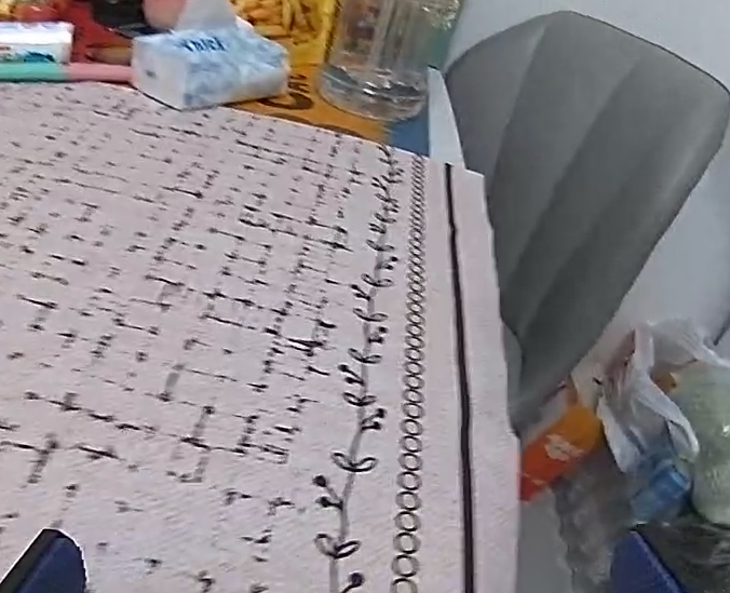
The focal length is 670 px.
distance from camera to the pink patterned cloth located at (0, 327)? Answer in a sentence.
The range from the camera to the pink patterned cloth located at (0, 327) is 30.6 centimetres.
